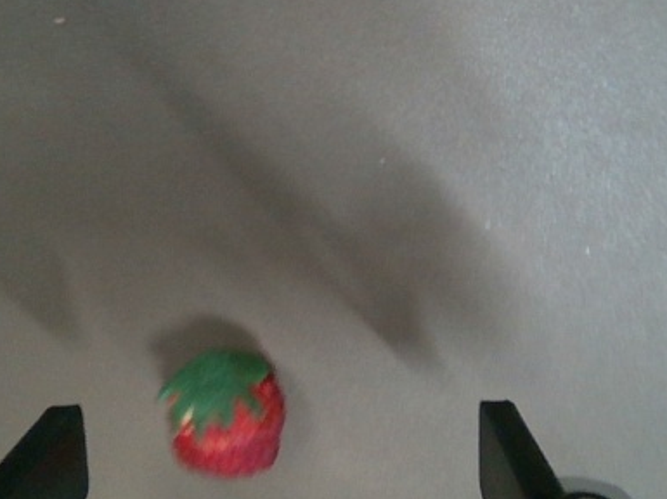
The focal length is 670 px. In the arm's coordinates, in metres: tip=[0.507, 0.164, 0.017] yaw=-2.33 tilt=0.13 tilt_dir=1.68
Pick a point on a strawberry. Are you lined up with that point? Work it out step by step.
Strawberry: at (226, 399)
Where the gripper would land: (291, 389)
Offset right in the picture ≈ -0.015 m
Offset up in the picture ≈ 0.004 m
Picture right, in the arm's axes = (cos(yaw), sin(yaw)) = (cos(-2.33), sin(-2.33)) = (-0.688, -0.725)
Picture up, in the arm's axes = (-sin(yaw), cos(yaw)) = (0.725, -0.688)
Move = offset right · picture right + offset up · picture up = -0.015 · (-0.688, -0.725) + 0.004 · (0.725, -0.688) = (0.013, 0.008) m
Target = tip + move = (0.507, 0.164) + (0.013, 0.008) = (0.520, 0.172) m
Length of the move = √(0.013² + 0.008²) = 0.015 m
Lined up (within 0.02 m)? 0.015 < 0.02, so yes
